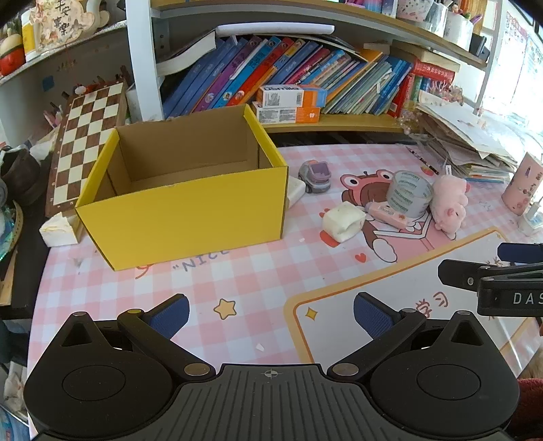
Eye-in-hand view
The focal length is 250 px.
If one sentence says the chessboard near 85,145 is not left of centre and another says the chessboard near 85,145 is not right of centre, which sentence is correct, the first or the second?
the second
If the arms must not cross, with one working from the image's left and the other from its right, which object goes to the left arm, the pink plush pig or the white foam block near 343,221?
the white foam block
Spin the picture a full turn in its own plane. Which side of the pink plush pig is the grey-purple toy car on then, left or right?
left
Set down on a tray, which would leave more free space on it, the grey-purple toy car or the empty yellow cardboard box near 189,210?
the grey-purple toy car
